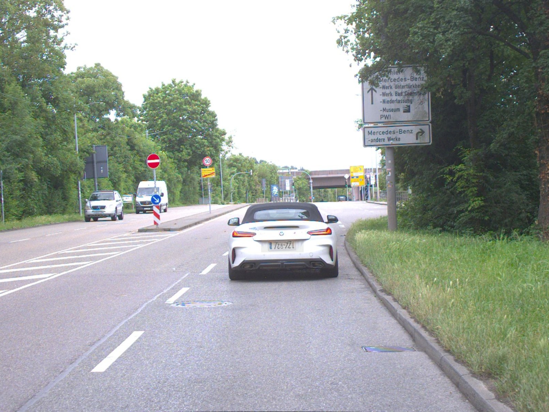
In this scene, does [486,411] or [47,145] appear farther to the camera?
[47,145]

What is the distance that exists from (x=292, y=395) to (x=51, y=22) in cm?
5993

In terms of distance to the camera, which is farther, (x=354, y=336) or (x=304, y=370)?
(x=354, y=336)

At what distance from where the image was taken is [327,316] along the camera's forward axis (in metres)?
14.5

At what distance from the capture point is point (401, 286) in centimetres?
1567

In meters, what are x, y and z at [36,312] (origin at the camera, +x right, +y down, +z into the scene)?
(-3.10, 1.37, 15.24)

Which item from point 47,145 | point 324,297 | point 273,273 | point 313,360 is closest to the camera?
point 313,360

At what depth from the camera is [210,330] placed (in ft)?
43.1

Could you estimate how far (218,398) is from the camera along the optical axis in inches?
345

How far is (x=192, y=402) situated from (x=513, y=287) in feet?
18.0

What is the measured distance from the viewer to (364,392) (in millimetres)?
8945

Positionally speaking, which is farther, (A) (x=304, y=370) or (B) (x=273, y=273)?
(B) (x=273, y=273)

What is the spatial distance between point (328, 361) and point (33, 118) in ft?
173

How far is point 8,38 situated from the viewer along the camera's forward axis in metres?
65.8

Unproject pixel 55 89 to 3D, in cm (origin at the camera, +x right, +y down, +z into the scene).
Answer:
(-1284, -675, 6864)

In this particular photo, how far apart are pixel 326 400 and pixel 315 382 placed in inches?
30.7

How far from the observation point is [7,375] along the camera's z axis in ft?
32.6

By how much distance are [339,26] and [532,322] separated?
23112 mm

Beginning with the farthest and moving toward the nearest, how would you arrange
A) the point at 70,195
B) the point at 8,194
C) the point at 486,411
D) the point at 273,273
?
the point at 70,195
the point at 8,194
the point at 273,273
the point at 486,411

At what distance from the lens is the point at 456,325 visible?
34.2ft

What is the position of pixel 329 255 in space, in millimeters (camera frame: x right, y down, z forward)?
(874, 786, 18780)

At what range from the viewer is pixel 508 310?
1143 centimetres

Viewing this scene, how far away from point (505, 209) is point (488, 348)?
24.1 meters
